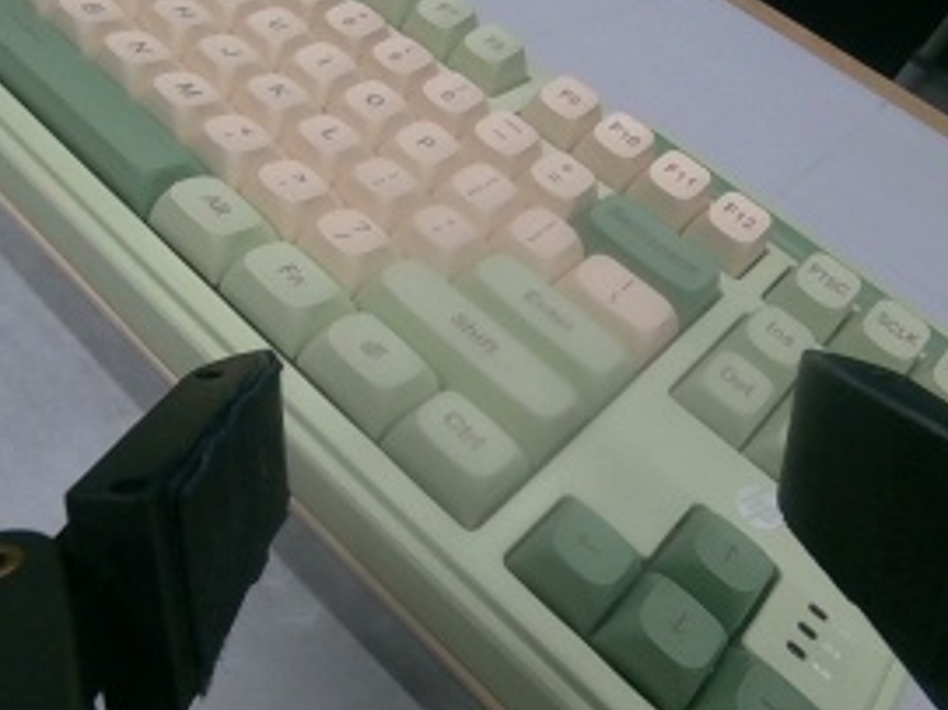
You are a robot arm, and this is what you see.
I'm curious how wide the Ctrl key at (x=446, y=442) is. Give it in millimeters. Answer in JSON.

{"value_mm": 22}

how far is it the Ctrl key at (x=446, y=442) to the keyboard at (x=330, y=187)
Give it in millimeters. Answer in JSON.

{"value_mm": 74}

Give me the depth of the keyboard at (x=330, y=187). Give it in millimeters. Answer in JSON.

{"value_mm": 175}

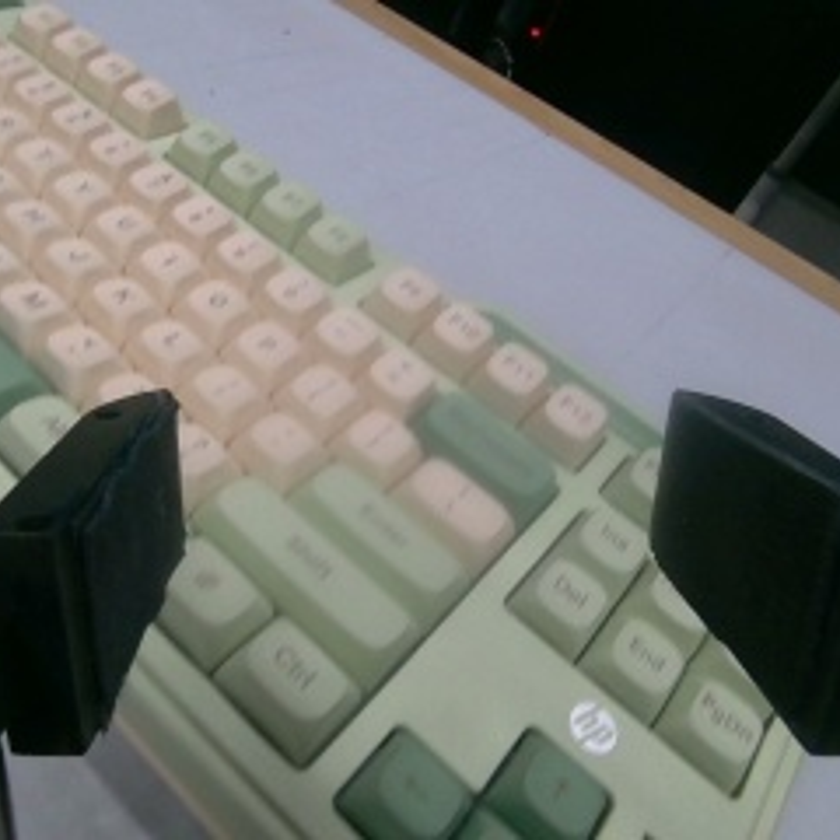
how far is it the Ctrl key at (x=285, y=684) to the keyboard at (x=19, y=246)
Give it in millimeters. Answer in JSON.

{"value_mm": 134}

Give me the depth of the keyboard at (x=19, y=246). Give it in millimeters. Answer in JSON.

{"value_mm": 197}

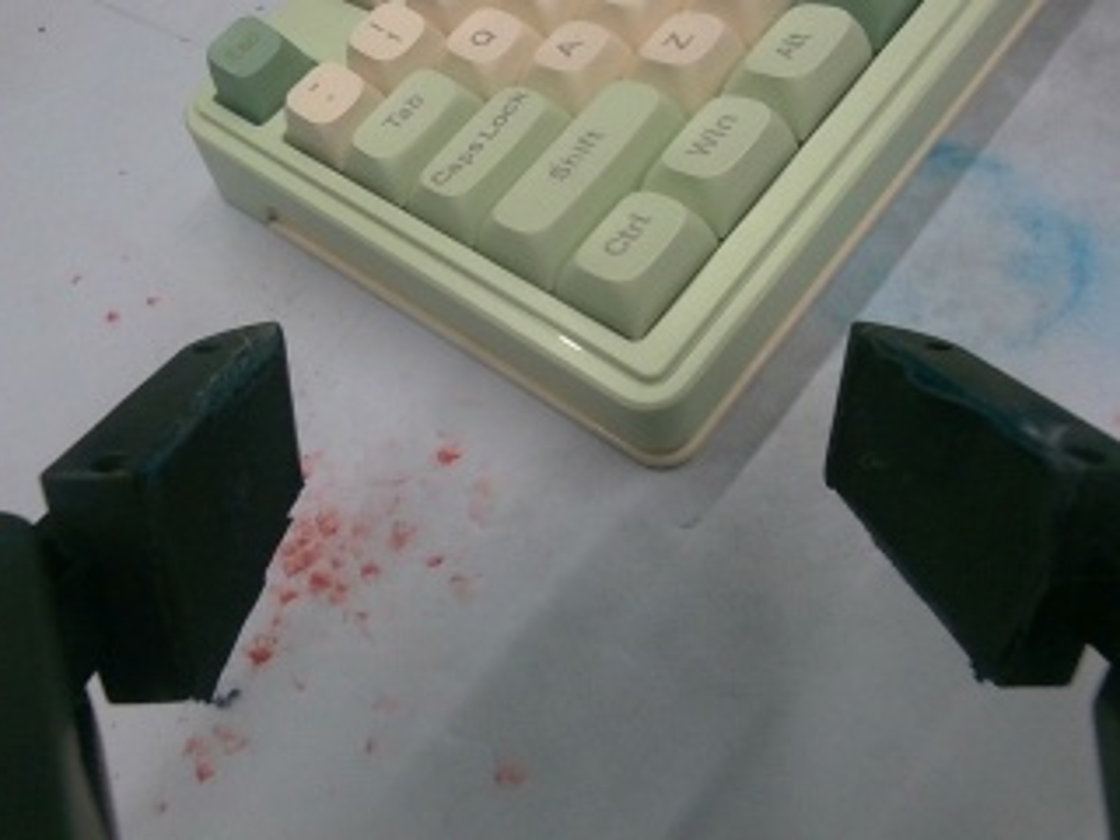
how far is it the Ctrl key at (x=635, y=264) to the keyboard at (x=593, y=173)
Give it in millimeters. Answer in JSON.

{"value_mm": 21}

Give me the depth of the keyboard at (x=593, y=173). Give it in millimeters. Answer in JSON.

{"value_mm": 129}

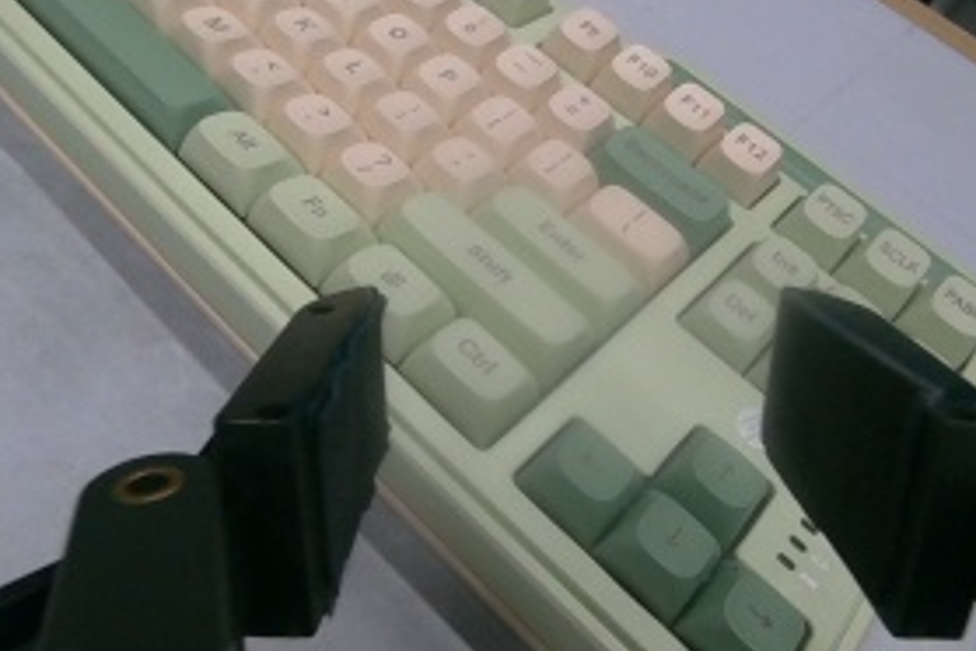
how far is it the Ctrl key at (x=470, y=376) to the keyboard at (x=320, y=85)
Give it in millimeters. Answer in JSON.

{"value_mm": 88}

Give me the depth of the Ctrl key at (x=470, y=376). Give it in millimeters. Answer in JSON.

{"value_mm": 142}

